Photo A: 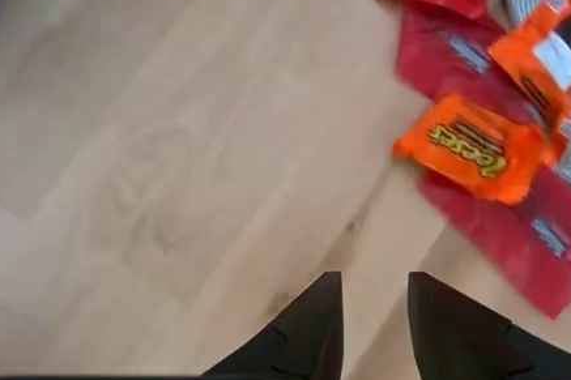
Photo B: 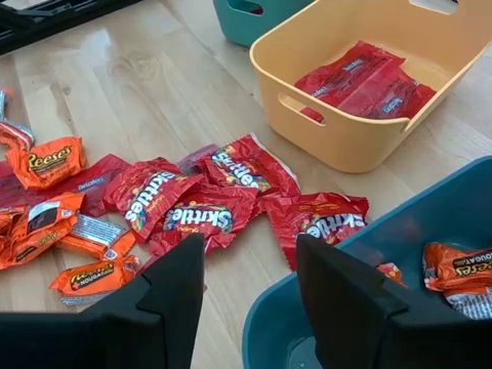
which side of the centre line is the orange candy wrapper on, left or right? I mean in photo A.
right
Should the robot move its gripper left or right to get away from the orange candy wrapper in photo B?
right
